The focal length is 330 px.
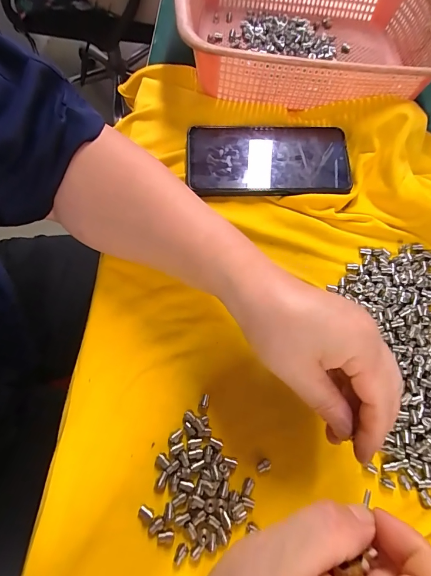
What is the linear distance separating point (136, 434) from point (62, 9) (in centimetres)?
117.8

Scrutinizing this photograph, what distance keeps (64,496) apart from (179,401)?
0.10m

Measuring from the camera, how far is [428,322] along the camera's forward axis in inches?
11.11

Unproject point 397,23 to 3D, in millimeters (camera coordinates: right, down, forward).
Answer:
(235, -338, 402)

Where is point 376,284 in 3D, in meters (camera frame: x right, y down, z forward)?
(0.145, -0.004, 0.288)

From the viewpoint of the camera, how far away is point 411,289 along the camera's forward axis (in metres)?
0.29

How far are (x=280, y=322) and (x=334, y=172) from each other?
8.21 inches

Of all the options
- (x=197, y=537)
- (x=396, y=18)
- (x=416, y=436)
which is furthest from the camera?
(x=396, y=18)

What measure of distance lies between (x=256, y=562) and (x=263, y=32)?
1.619 feet

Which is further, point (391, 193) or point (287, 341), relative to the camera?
point (391, 193)

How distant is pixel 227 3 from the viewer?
1.390ft

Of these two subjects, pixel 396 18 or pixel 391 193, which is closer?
pixel 391 193

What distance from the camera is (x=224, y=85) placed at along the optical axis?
33.6 cm

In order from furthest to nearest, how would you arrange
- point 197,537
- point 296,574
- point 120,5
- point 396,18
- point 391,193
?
1. point 120,5
2. point 396,18
3. point 391,193
4. point 197,537
5. point 296,574

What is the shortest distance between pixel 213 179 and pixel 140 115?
0.11 meters

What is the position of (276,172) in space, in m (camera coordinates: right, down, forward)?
(0.062, -0.115, 0.319)

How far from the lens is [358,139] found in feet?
1.07

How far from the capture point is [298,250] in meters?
0.31

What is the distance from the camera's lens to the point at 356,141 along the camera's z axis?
0.33 metres

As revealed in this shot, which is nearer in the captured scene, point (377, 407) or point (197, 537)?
point (377, 407)

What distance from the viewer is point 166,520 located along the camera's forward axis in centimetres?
22.0

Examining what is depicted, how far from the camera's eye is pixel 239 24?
15.79 inches

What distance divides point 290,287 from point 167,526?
0.581 feet
